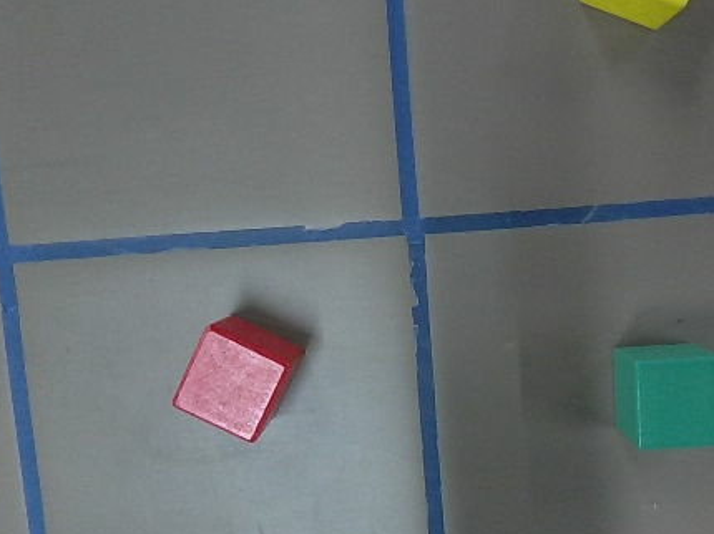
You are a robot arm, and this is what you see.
I'm wondering whether the red block at (243, 365) is less wide than 4 inches.
(a) No
(b) Yes
(b) Yes
What depth would a depth sensor at the camera report for the red block at (243, 365)?
(a) 16.0 inches
(b) 32.5 inches
(a) 16.0 inches
